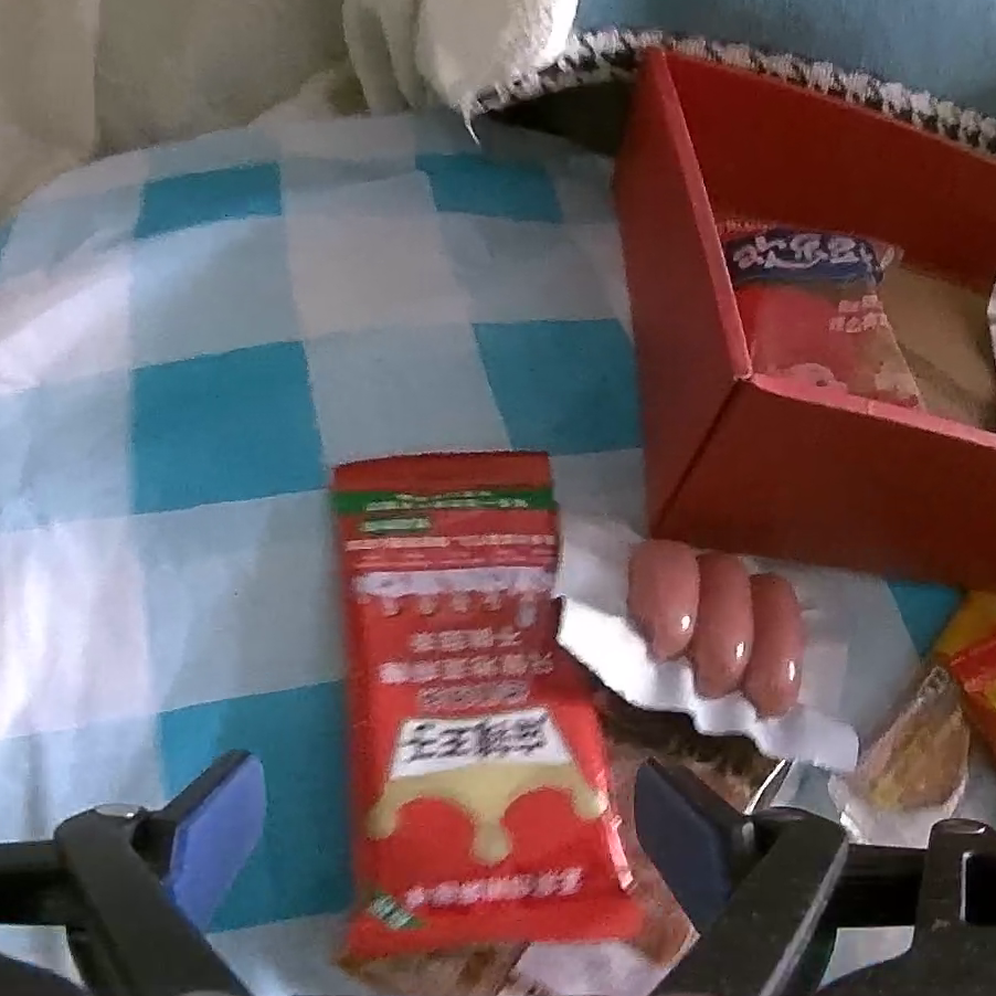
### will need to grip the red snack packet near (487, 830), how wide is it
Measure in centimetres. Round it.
~6 cm

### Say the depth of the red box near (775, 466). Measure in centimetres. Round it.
~19 cm

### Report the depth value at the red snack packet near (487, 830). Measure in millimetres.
~168 mm

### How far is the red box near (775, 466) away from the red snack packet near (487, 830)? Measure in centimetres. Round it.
~11 cm

